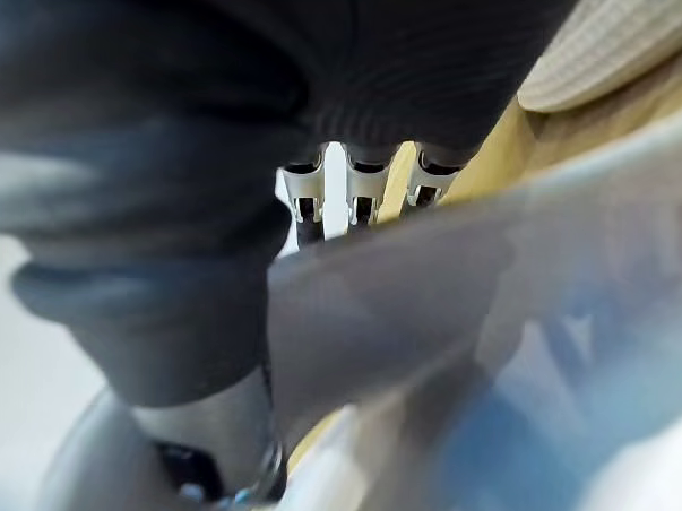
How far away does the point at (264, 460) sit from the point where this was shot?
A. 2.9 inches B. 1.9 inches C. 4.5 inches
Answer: A
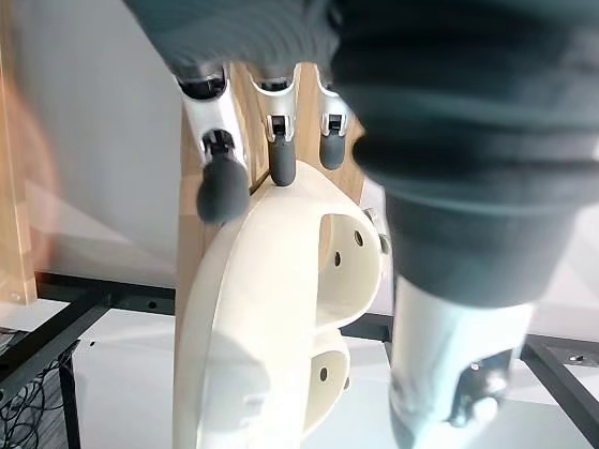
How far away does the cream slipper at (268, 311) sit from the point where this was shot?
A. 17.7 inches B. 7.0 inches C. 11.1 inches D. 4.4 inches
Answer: D
